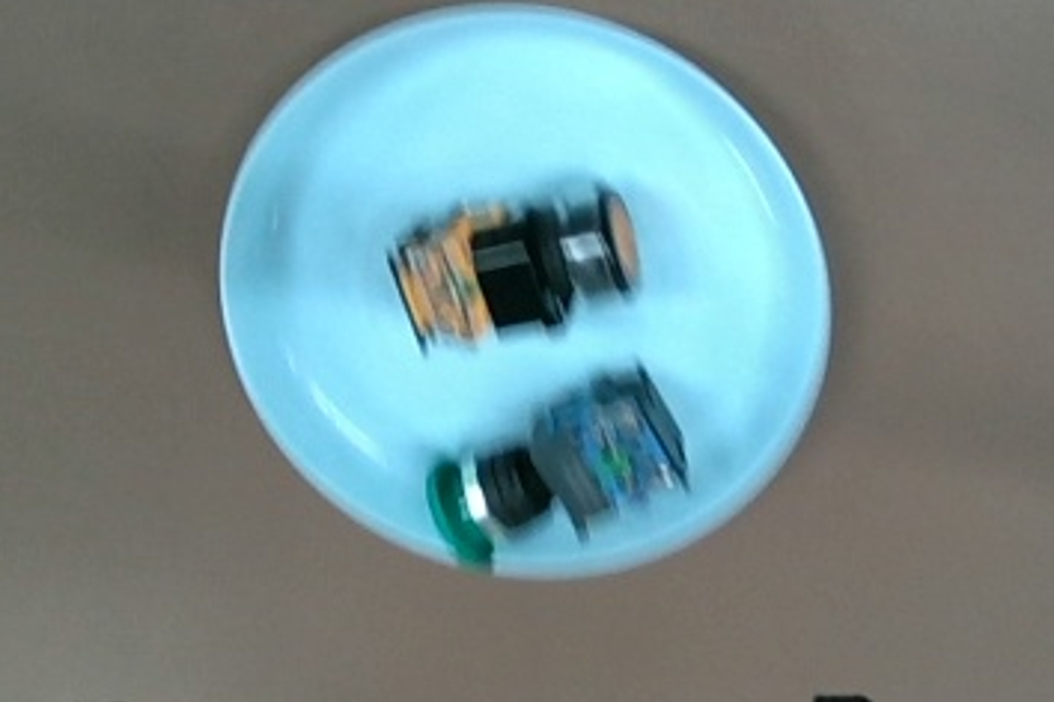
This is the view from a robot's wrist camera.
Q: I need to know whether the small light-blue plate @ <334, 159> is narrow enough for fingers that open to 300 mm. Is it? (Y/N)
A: Y
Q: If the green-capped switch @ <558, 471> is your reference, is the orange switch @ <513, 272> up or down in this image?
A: up
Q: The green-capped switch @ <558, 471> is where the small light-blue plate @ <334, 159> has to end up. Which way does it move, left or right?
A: right
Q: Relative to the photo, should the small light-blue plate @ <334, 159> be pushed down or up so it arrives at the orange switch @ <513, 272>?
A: down
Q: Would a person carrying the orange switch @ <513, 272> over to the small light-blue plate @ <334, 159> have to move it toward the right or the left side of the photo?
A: left
